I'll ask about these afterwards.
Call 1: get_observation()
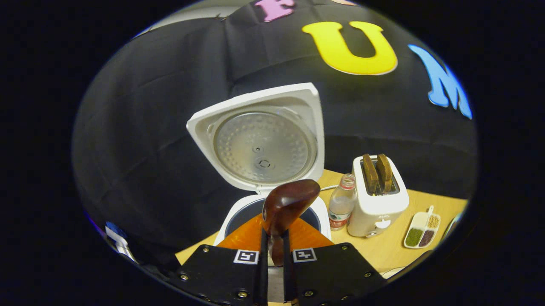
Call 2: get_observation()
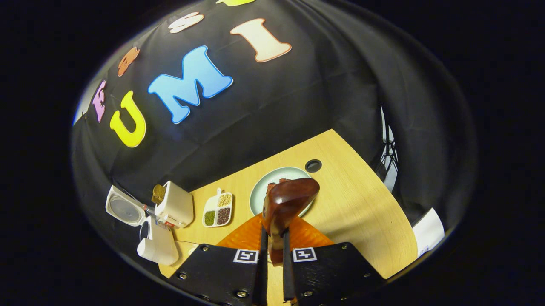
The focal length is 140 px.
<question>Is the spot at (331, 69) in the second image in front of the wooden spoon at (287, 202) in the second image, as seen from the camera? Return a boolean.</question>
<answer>False</answer>
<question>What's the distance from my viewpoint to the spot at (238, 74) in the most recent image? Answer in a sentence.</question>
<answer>The distance from the camera to the spot at (238, 74) in the most recent image is 41.3cm.</answer>
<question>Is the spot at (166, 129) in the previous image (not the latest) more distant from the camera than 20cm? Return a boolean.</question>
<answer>True</answer>
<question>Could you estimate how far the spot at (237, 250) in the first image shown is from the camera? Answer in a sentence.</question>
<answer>The z-distance from the camera to the spot at (237, 250) in the first image shown is 6.4cm.</answer>
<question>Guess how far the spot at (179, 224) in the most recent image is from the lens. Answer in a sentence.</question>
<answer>The spot at (179, 224) in the most recent image lies at roughly 38.5cm from the camera.</answer>
